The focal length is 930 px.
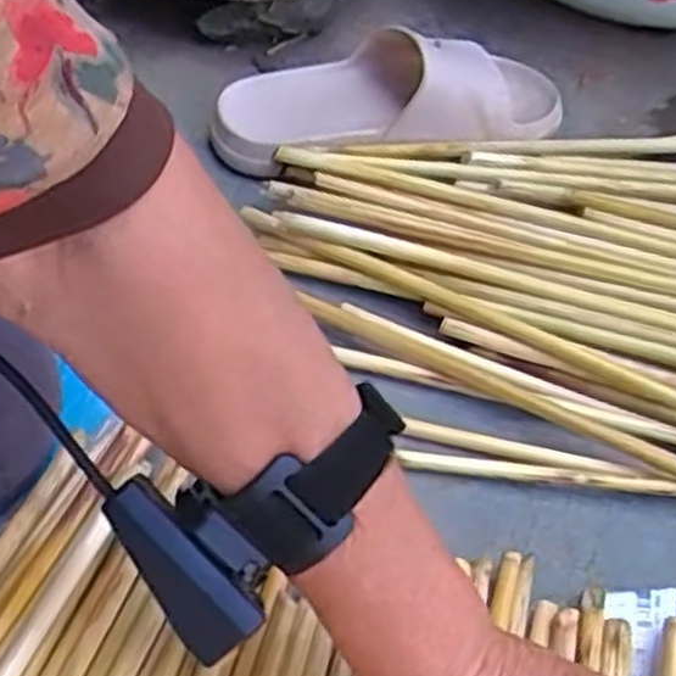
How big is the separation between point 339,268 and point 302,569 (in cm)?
28.7

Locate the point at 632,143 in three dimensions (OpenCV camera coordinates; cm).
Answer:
(20.6, -13.7, 66.1)

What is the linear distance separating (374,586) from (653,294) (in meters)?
0.325

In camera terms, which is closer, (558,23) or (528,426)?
(528,426)

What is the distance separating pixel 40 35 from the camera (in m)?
0.223

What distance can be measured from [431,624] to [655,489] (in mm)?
215

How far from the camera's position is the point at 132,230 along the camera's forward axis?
0.254 meters

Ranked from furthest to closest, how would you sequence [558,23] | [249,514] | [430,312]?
1. [558,23]
2. [430,312]
3. [249,514]

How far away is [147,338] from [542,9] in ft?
1.999

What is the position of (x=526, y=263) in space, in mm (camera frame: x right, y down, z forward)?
(114, -45, 567)

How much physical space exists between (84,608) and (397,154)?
0.351 meters

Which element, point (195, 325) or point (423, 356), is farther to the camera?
point (423, 356)

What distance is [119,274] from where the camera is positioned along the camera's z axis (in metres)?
0.262

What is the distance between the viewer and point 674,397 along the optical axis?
52.6 centimetres

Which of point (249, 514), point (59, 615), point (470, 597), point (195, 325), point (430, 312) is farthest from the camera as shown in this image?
point (430, 312)

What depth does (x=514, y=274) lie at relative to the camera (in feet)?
1.851

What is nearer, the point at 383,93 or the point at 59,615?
the point at 59,615

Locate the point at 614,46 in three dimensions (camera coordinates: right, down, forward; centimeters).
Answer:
(22.4, -23.7, 76.6)

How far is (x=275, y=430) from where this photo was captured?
28.9cm

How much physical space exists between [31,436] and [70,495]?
33 millimetres

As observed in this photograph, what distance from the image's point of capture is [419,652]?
0.321m

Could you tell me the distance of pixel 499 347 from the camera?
0.543 meters

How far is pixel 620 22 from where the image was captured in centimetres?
76.3
